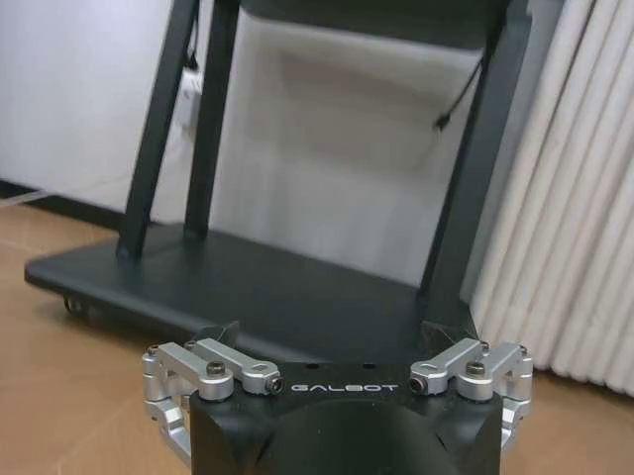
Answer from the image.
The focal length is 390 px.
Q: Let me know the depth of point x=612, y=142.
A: 25.0 inches
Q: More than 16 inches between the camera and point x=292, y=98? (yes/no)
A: yes
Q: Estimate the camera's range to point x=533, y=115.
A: 26.3 inches
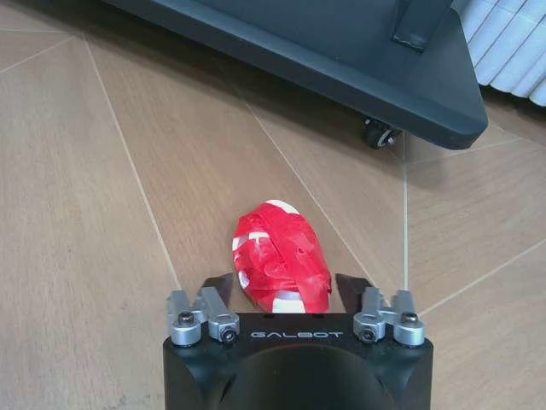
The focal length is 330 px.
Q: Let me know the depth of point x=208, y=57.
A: 16.4 inches
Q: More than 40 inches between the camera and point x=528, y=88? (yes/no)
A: no
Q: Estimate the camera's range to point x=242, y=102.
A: 14.8 inches
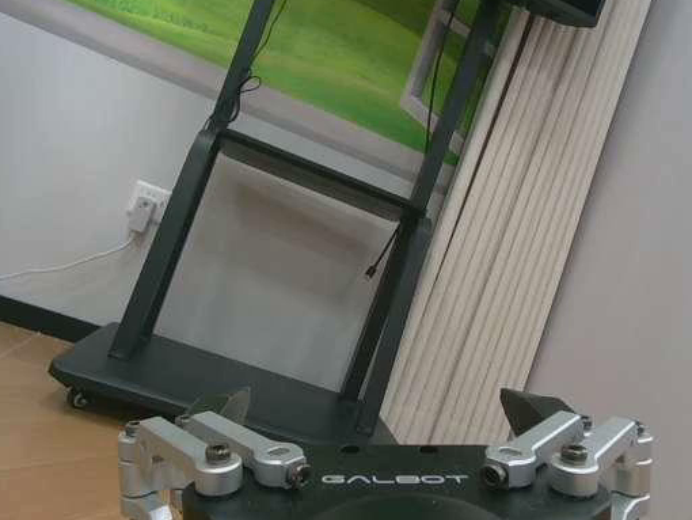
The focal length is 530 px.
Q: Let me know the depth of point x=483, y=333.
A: 54.5 inches
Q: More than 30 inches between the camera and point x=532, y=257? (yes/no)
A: yes
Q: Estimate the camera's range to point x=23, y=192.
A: 50.5 inches
